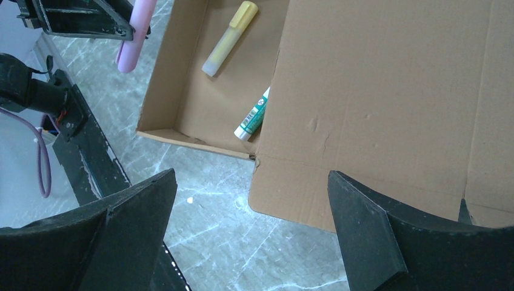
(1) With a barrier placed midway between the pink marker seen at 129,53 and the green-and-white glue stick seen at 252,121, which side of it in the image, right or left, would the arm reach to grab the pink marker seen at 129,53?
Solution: left
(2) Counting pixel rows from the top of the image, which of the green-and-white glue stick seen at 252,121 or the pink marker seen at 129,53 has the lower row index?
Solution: the pink marker
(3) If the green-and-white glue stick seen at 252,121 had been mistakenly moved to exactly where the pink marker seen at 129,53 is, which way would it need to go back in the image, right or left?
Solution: right
